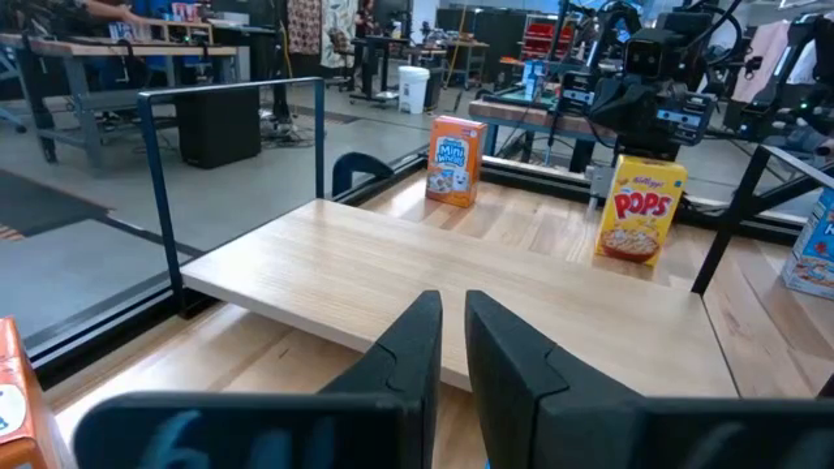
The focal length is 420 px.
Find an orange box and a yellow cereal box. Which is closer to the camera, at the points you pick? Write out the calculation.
Orange box: at (456, 149), depth ≈ 61.5 cm
Yellow cereal box: at (649, 180), depth ≈ 48.5 cm
Depths: 48.5 < 61.5
Closer to the camera: yellow cereal box
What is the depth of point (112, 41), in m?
2.71
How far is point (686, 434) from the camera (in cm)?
3.6
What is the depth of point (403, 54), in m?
4.40
